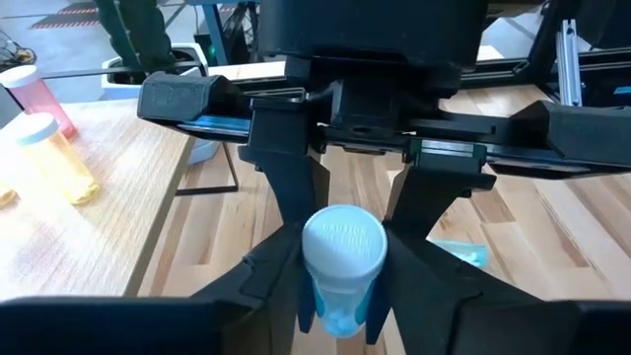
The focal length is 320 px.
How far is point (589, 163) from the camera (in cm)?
11.0
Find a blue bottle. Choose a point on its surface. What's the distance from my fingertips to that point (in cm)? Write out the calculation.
Where the fingertips would meet: at (347, 236), depth ~ 11.0 cm
Blue bottle: at (342, 258), depth ~ 8.9 cm
Forward = object depth - fingertip depth = 8.9 - 11.0 = -2.1 cm
Right of the fingertips ~ -0.3 cm
Down from the fingertips ~ 0.3 cm
Total distance = sqrt(forward**2 + right**2 + down**2) = sqrt((-2.1)**2 + (-0.3)**2 + 0.3**2) = 2.1 cm
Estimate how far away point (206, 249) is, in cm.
36.9
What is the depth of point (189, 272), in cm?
34.9
